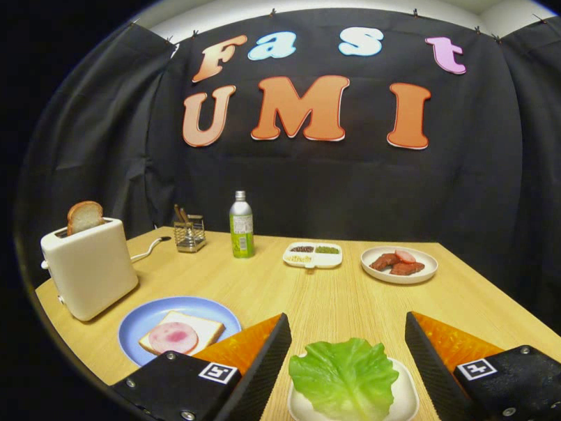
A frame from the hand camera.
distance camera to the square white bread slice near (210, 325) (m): 0.290
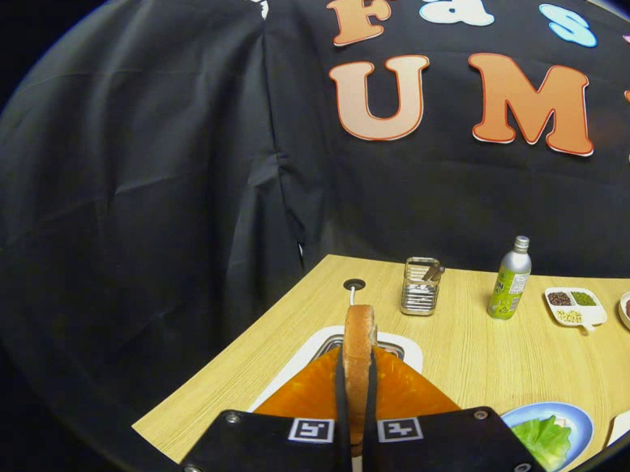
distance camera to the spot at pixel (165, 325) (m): 0.636
